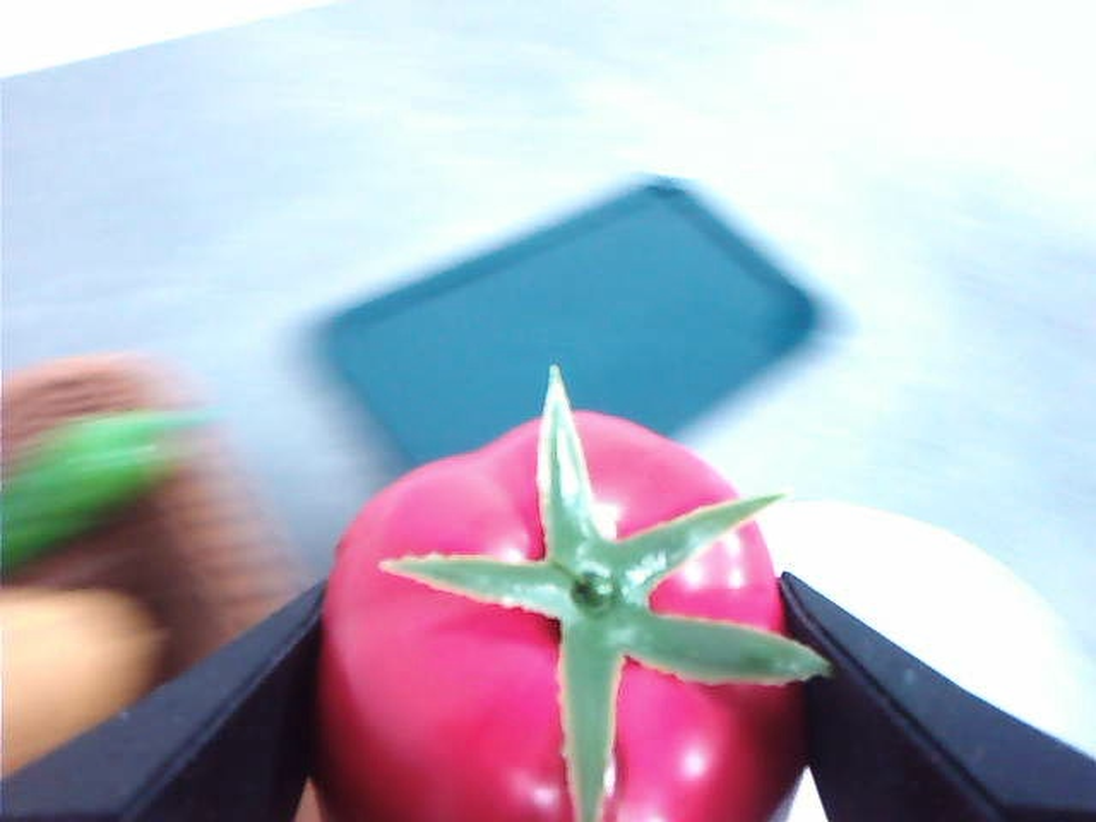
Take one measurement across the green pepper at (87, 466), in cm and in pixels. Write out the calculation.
Physical span ≈ 3.4 cm
Endpoints: (64, 423), (111, 509)
Apparent span = √((111 - 64)² + (509 - 423)²) = 98 px
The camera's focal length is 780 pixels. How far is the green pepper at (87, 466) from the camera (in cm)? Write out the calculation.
Distance = focal length · physical span / apparent span = 780 · 3.4 / 98 = 27.1 cm
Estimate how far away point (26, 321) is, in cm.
37.8
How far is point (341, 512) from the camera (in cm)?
34.4
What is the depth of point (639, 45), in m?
0.617
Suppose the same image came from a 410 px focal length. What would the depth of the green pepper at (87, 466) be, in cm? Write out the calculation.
Distance = focal length · physical span / apparent span = 410 · 3.4 / 98 = 14.2 cm
